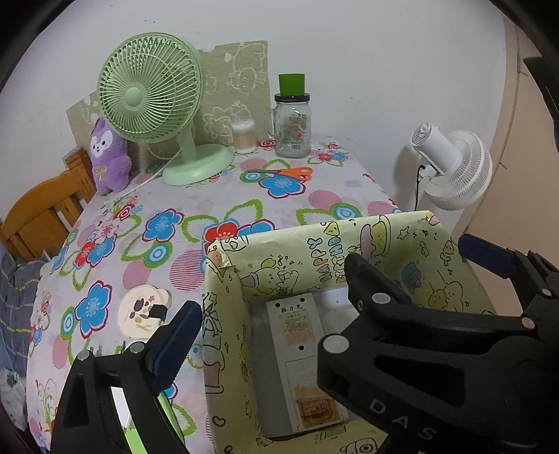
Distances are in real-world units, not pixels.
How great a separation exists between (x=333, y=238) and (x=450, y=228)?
1.310m

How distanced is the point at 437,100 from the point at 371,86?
0.979 ft

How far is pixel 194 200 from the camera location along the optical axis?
1.171 feet

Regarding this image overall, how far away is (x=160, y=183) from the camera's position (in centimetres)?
41.8

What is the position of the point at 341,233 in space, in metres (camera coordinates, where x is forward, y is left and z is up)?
(0.157, -0.045, 0.008)

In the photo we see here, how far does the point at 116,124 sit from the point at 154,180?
191 millimetres

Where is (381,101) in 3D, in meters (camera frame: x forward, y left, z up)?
(0.490, -0.300, 0.428)

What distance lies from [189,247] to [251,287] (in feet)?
0.480

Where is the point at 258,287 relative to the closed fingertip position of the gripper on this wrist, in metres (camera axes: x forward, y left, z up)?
(0.052, 0.020, -0.003)

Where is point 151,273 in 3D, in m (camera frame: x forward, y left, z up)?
(0.252, 0.178, -0.040)

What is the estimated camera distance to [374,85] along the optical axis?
1.478 feet

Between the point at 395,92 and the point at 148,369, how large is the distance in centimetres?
76.6

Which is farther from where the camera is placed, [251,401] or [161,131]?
[161,131]

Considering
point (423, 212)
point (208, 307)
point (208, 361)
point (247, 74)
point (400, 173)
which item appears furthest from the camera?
point (400, 173)

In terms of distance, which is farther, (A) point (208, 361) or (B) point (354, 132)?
(B) point (354, 132)

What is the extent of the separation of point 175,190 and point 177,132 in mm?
121

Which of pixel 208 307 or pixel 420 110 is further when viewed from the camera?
pixel 420 110

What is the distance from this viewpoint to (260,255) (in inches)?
6.13

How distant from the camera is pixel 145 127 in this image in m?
0.271

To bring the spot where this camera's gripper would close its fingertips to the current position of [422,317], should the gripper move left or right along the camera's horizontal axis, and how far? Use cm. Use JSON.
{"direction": "right", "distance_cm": 4.6}

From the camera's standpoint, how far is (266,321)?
0.638 ft

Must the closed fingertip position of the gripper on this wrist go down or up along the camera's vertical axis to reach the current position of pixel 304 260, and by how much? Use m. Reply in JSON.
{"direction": "up", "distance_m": 0.022}

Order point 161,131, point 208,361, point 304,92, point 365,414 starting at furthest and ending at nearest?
point 304,92 → point 161,131 → point 208,361 → point 365,414

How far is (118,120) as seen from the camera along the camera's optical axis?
9.65 inches

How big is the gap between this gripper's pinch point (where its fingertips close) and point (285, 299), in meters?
0.063

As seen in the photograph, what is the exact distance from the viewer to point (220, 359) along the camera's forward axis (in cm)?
9.8

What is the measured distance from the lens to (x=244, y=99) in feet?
1.467
